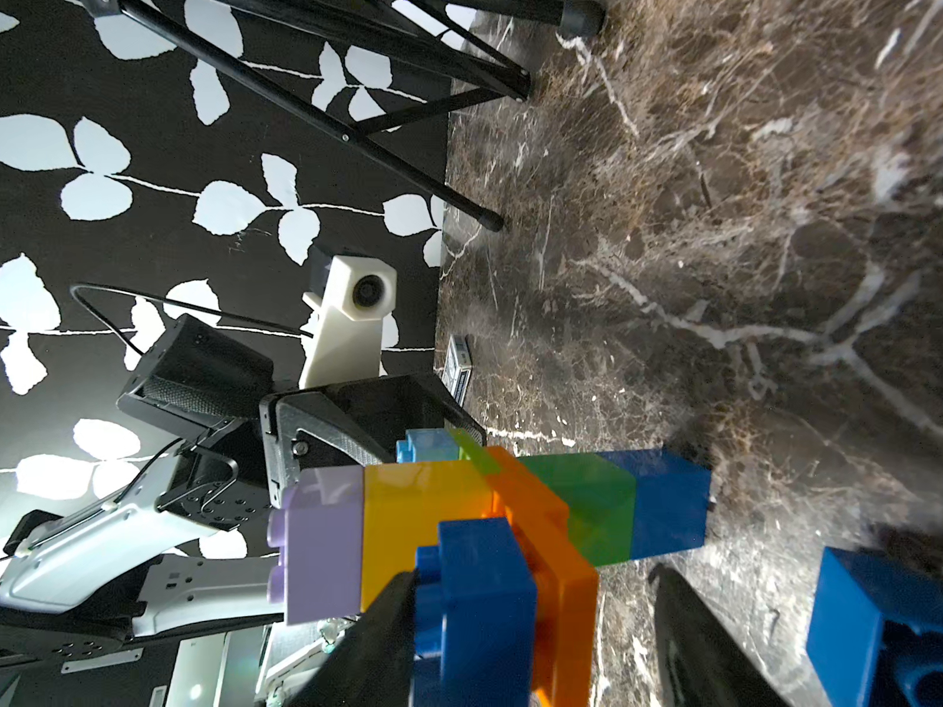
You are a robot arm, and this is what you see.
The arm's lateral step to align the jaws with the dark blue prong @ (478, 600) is 1.1 cm left.
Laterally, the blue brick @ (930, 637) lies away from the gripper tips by 9.3 cm right.
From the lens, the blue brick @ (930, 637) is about 9.2 cm away.
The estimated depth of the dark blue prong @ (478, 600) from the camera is 8.0 cm.
